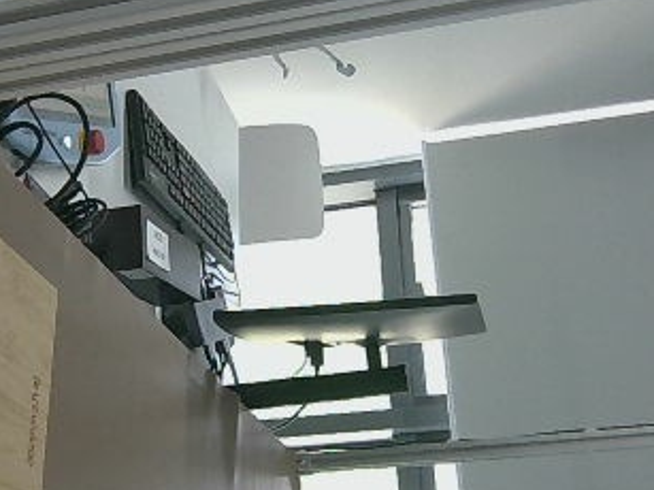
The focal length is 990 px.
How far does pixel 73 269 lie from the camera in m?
0.88

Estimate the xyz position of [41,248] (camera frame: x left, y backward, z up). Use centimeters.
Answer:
(23.9, -81.5, -0.2)

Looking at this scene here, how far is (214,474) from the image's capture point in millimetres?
1220

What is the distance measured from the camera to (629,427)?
1.59m

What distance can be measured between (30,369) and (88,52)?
0.875 ft

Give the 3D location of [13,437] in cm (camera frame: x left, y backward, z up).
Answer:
(22.7, -69.9, -14.0)

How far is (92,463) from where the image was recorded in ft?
2.84

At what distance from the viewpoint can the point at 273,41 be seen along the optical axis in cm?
60.0

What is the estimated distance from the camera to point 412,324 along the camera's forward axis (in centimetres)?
132.5

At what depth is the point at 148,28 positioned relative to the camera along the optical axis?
58.8 cm

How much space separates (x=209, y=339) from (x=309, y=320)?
0.24 m

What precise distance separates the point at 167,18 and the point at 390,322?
0.77m

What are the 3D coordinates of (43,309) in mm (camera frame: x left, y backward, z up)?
(226, -774, -52)

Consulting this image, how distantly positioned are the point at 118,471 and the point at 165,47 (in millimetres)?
477

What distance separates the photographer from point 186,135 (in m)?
1.64

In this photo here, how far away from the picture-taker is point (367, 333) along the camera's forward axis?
1338 mm

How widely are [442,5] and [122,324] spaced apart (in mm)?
526
